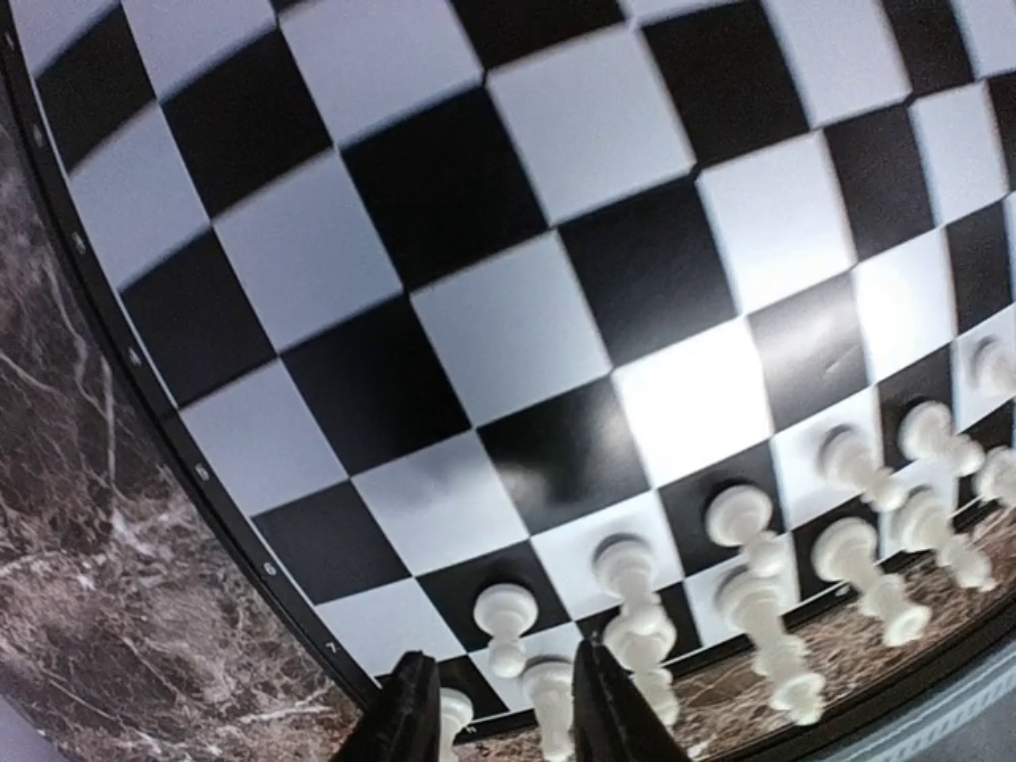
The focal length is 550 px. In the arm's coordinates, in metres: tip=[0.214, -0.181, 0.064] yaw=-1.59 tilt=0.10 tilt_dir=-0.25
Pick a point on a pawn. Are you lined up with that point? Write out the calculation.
Pawn: at (845, 548)
Where the gripper would land: (502, 555)
Error right in the image ≈ 0.092 m
Error up in the image ≈ -0.003 m
Image right, in the arm's axes = (cos(yaw), sin(yaw)) = (cos(-1.59), sin(-1.59)) = (-0.019, -1.000)
Image up, in the arm's axes = (-sin(yaw), cos(yaw)) = (1.000, -0.019)
Move = error right * image right + error up * image up = 0.092 * (-0.019, -1.000) + (-0.003) * (1.000, -0.019) = (-0.005, -0.092) m
Goal = tip + move = (0.214, -0.181) + (-0.005, -0.092) = (0.209, -0.273) m
Length of the move = sqrt((-0.005)^2 + (-0.092)^2) = 0.092 m
Lined up (within 0.02 m)? 0.092 >= 0.02, so no
